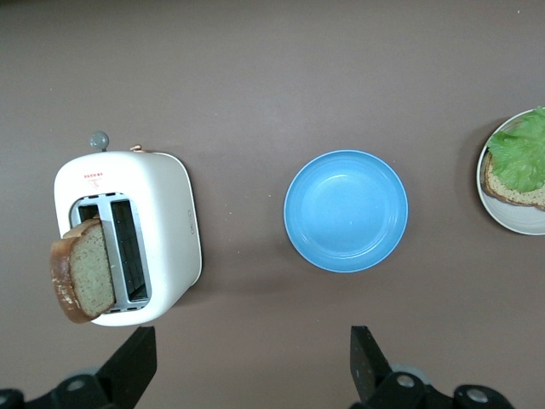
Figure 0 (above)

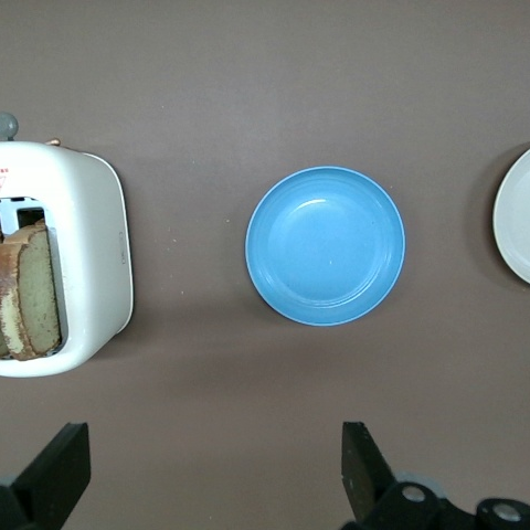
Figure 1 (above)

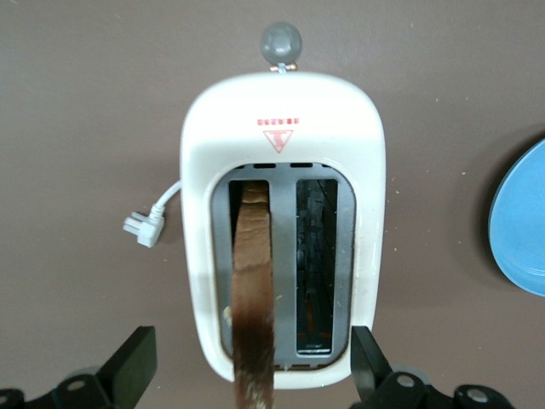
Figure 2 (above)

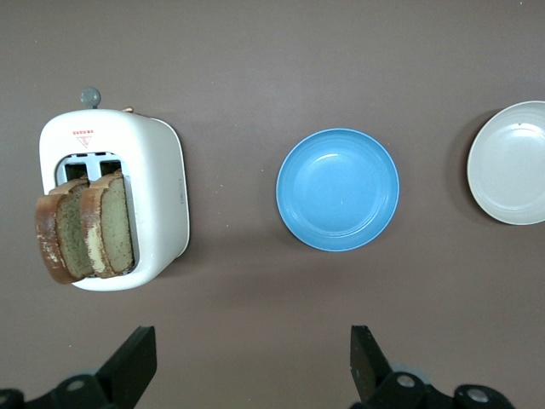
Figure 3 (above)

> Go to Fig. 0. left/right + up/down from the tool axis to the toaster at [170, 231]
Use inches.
Left by 5.0 inches, up by 0.3 inches.
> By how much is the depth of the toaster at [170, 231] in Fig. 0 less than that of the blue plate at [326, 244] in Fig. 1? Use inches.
4.5 inches.
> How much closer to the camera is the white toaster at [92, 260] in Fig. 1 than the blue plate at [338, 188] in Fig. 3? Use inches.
5.3 inches.
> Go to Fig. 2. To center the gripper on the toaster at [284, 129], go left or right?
Right.
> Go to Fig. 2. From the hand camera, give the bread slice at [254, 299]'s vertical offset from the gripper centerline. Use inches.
Up by 0.9 inches.
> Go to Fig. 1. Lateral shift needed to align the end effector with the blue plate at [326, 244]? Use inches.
Right by 4.5 inches.
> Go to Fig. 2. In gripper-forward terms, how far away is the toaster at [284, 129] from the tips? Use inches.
1.2 inches.
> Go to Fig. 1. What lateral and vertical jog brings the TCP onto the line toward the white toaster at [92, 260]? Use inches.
Left by 5.4 inches, up by 2.0 inches.
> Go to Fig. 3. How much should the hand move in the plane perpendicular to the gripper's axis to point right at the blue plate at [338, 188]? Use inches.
Right by 4.5 inches, up by 2.4 inches.
